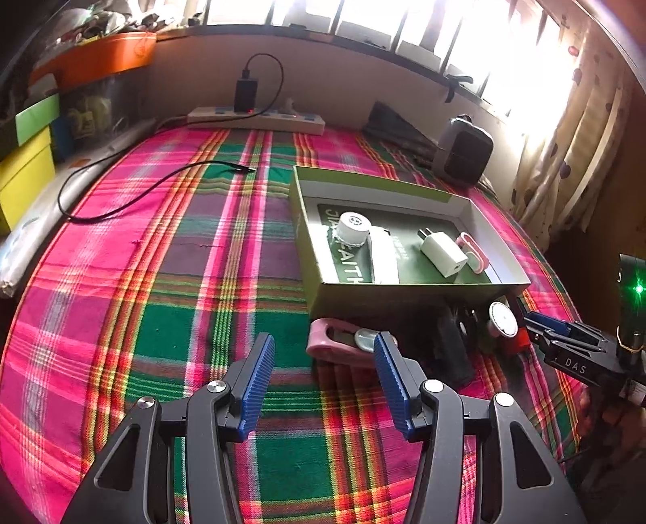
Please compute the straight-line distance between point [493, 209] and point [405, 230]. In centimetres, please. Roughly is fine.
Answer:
Roughly 34 centimetres.
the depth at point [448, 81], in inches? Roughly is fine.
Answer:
Estimated at 16 inches.
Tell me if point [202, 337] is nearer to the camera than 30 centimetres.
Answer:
Yes.
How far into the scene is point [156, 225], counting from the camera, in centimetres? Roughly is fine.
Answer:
Looks like 18 centimetres.
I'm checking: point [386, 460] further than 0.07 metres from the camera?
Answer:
Yes.
